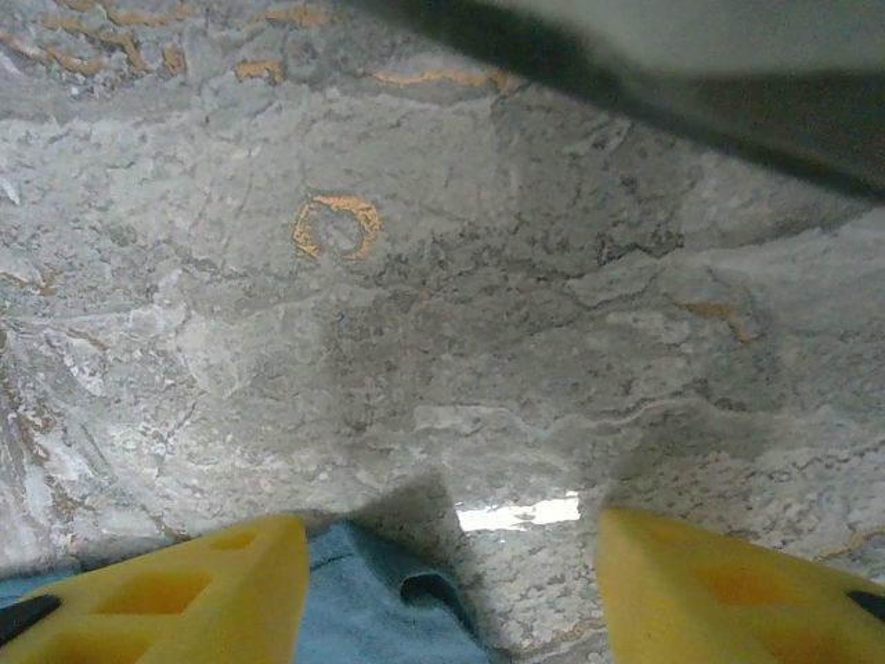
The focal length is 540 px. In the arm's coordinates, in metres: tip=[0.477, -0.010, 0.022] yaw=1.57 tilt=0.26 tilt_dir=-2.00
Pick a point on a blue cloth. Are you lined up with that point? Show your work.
Blue cloth: pixel (382, 607)
Where the gripper would land: (457, 515)
Error right in the image: about -0.015 m
Error up in the image: about -0.022 m
Image right, in the arm's axes = (cos(yaw), sin(yaw)) = (cos(1.57), sin(1.57)) = (0.001, 1.000)
Image up, in the arm's axes = (-sin(yaw), cos(yaw)) = (-1.000, 0.001)
Move = error right * image right + error up * image up = -0.015 * (0.001, 1.000) + (-0.022) * (-1.000, 0.001) = (0.022, -0.015) m
Goal = tip + move = (0.477, -0.010) + (0.022, -0.015) = (0.499, -0.025) m
Distance to move = sqrt(0.022^2 + (-0.015)^2) = 0.027 m
Lined up (within 0.02 m)? 0.027 >= 0.02, so no
